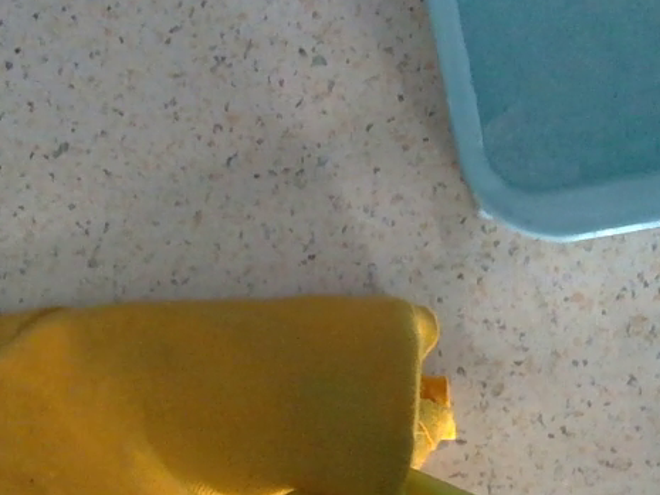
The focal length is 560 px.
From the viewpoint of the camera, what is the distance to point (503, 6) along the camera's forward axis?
0.19 m

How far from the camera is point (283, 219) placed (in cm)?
20.0

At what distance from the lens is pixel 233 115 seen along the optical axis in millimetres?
206

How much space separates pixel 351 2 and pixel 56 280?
5.81 inches

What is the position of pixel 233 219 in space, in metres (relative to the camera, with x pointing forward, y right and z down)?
(0.203, -0.034, -0.010)

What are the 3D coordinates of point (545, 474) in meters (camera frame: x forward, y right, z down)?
(0.179, 0.073, 0.077)

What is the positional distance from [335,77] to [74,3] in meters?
0.10

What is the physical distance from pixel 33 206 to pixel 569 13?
0.20m

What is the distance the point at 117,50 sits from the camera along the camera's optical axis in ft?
0.70

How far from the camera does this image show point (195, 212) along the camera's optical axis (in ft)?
0.68

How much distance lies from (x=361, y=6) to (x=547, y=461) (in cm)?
17.0

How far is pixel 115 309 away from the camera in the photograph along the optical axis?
19.5 cm

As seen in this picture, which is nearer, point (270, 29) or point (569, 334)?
point (569, 334)

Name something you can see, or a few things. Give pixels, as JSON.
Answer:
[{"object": "t-shirt", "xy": [199, 399]}]

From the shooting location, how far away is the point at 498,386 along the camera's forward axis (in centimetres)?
18.3

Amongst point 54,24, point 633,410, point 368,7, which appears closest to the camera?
point 633,410

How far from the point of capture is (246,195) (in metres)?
0.20

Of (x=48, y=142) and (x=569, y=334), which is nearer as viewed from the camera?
(x=569, y=334)
